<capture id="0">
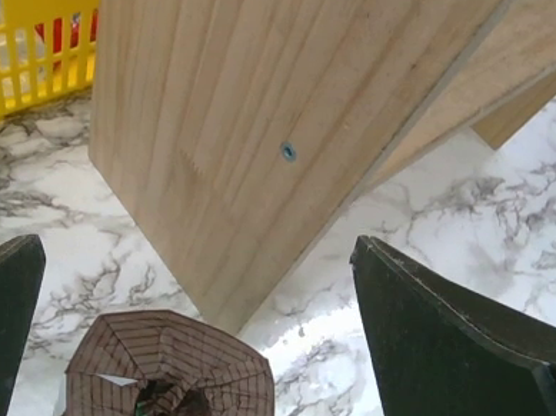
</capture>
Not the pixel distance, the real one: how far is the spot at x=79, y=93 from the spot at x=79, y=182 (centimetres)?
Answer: ~9.7 centimeters
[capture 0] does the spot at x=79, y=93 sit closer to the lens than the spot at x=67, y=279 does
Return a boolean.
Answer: false
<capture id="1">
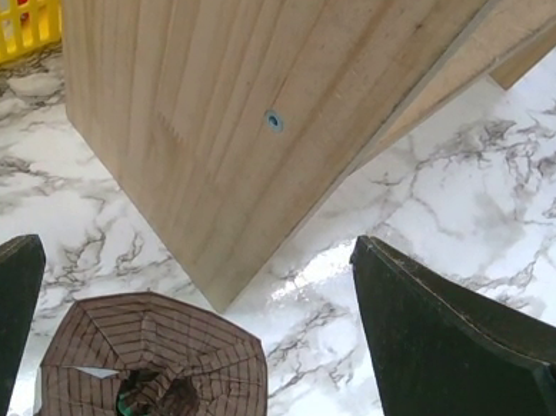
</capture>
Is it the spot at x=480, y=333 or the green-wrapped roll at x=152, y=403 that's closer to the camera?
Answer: The spot at x=480, y=333, I think.
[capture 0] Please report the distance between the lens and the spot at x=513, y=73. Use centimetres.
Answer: I'd say 34.0 centimeters.
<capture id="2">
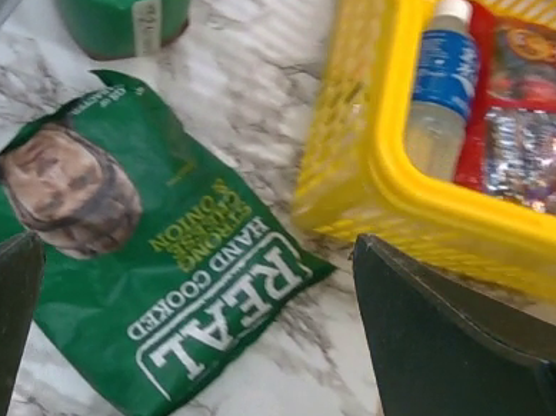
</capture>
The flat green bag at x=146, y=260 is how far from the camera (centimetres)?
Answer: It's 39.5 centimeters away.
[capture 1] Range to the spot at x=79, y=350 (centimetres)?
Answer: Maybe 26.0 centimeters.
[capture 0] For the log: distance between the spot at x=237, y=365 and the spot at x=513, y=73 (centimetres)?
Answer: Just about 23.2 centimeters.
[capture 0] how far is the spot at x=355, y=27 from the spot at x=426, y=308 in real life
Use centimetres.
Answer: They're about 12.9 centimeters apart.
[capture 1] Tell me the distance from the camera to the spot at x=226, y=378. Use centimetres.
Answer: Approximately 27.6 centimeters.
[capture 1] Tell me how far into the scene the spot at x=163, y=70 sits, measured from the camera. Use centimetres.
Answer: I'd say 27.1 centimeters.
